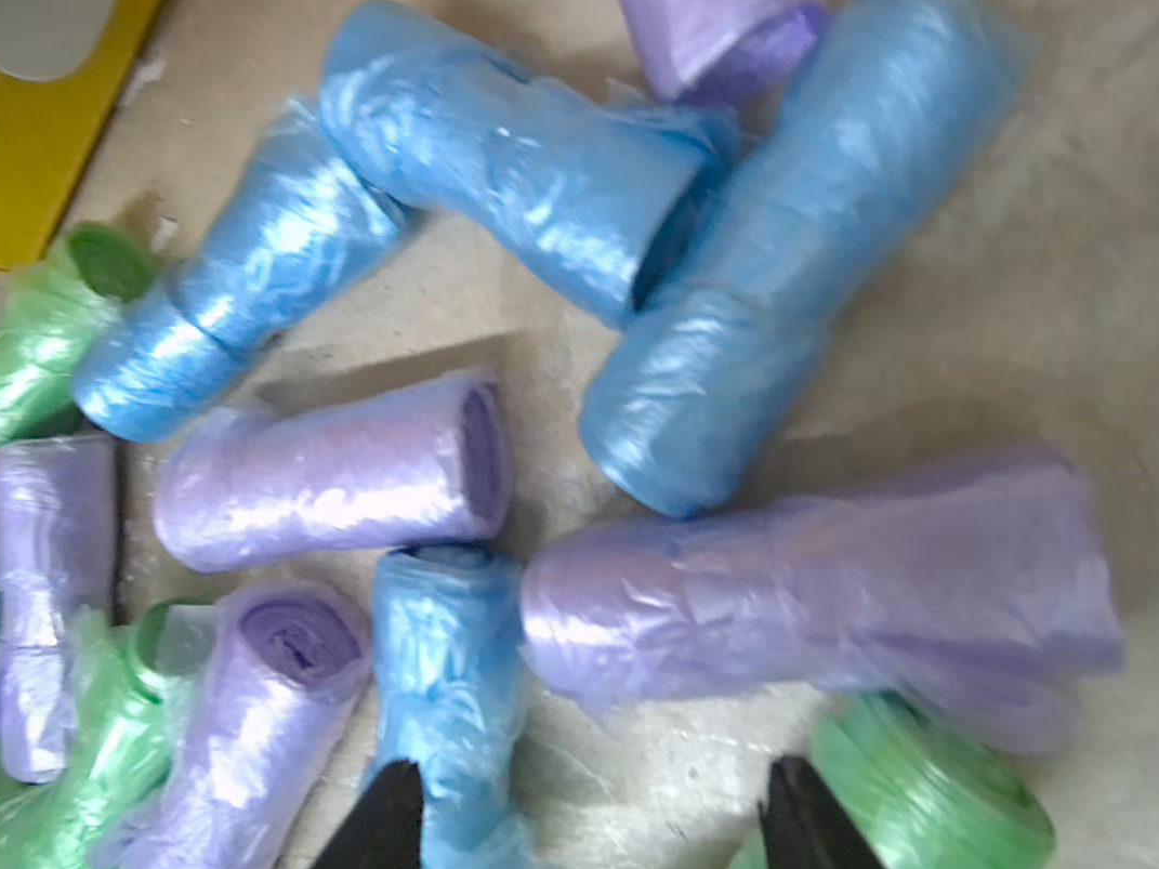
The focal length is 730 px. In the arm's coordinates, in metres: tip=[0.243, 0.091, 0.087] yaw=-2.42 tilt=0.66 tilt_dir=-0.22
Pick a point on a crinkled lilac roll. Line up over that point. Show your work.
Crinkled lilac roll: pixel (815, 606)
Spot straight below the gripper: (703, 678)
Offset right in the image ≈ 0.021 m
Offset up in the image ≈ 0.015 m
Image right, in the arm's axes = (cos(yaw), sin(yaw)) = (cos(-2.42), sin(-2.42)) = (-0.751, -0.661)
Image up, in the arm's axes = (-sin(yaw), cos(yaw)) = (0.661, -0.751)
Move = offset right × image right + offset up × image up = 0.021 × (-0.751, -0.661) + 0.015 × (0.661, -0.751) = (-0.006, -0.025) m
Goal = tip + move = (0.243, 0.091) + (-0.006, -0.025) = (0.237, 0.066) m
Length of the move = √((-0.006)² + (-0.025)²) = 0.026 m
Lined up before moving (within 0.02 m)? 0.026 ≥ 0.02, so no
